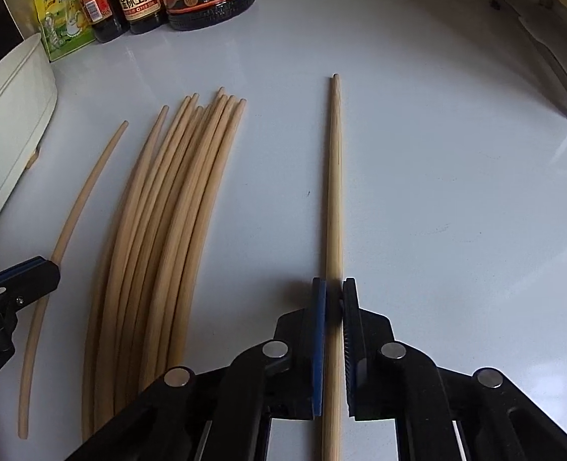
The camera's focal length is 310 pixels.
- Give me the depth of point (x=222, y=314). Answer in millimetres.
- 134 mm
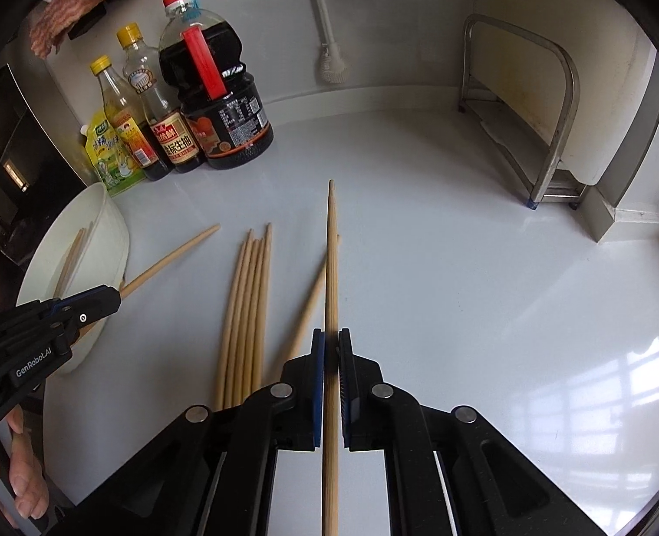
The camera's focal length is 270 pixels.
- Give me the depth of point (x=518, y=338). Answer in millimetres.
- 157 mm
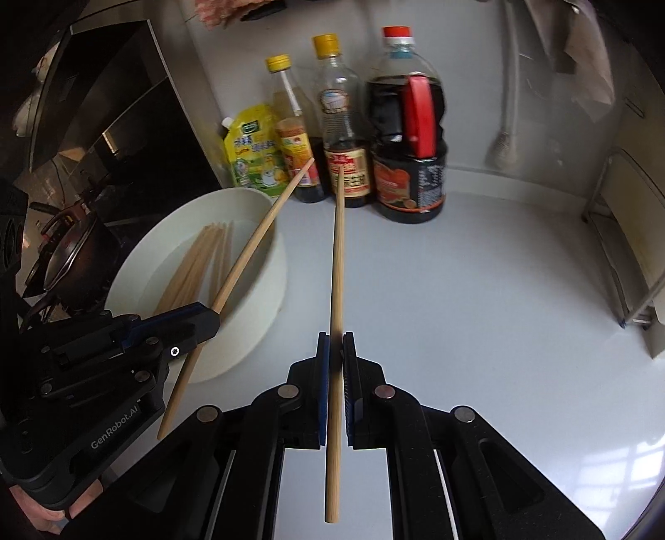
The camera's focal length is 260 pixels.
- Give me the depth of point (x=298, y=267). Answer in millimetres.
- 329 mm
